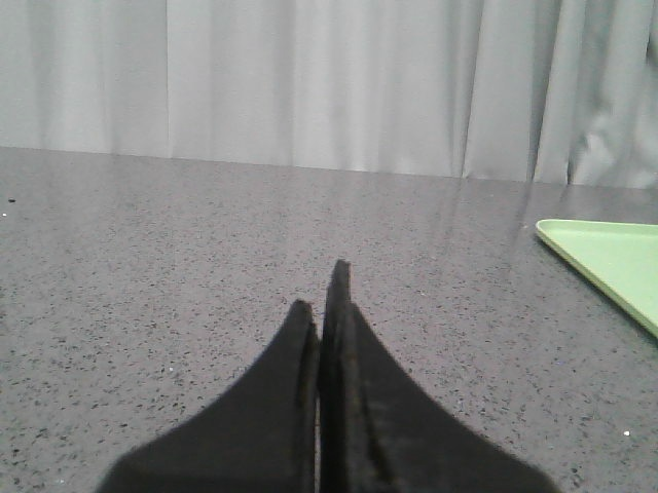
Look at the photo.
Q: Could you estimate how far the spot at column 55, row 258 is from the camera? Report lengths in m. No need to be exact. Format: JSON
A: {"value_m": 0.40}
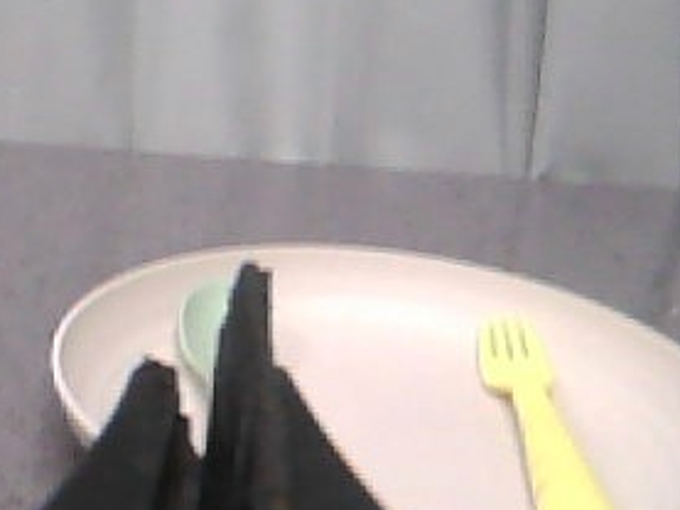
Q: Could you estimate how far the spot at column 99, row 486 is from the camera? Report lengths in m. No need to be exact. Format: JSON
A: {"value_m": 0.09}
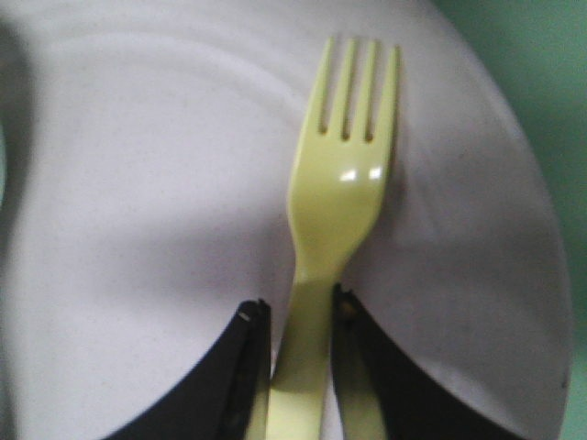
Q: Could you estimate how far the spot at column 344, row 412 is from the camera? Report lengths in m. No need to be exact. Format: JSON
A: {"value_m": 0.10}
